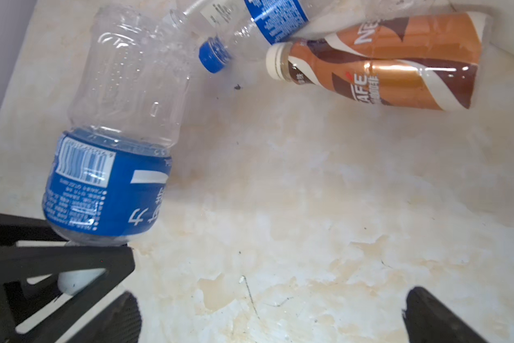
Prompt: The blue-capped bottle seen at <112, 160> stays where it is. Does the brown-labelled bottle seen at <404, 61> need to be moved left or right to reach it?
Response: left

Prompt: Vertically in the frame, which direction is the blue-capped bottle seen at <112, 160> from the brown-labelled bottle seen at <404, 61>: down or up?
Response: down

